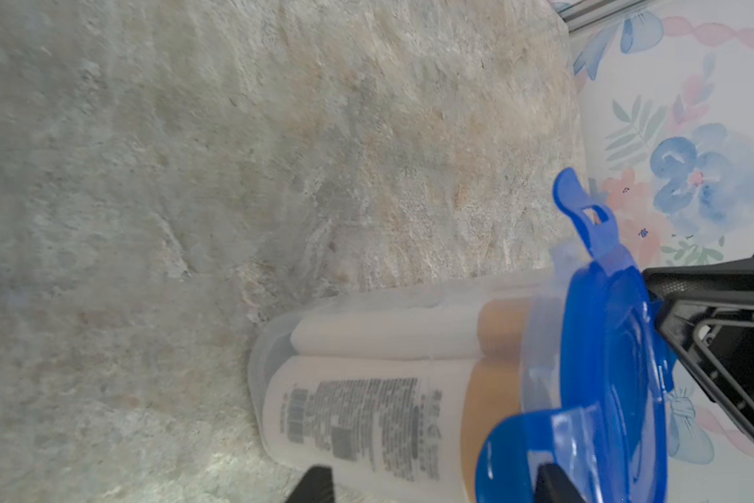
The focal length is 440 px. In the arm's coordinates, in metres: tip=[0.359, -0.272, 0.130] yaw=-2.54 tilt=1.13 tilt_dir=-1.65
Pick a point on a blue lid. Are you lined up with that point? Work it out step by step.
Blue lid: pixel (604, 438)
Spot straight below the gripper: (181, 441)
Offset right in the image ≈ 0.025 m
Offset up in the image ≈ 0.007 m
Image right, in the arm's axes = (cos(yaw), sin(yaw)) = (cos(-2.54), sin(-2.54)) = (-0.824, -0.566)
Image up, in the arm's axes = (-sin(yaw), cos(yaw)) = (0.566, -0.824)
Move = offset right · image right + offset up · image up = 0.025 · (-0.824, -0.566) + 0.007 · (0.566, -0.824) = (-0.017, -0.020) m
Target = tip + move = (0.359, -0.272) + (-0.017, -0.020) = (0.342, -0.292) m
Distance to move = √((-0.017)² + (-0.020)²) = 0.026 m
Lined up (within 0.02 m)? 0.026 ≥ 0.02, so no
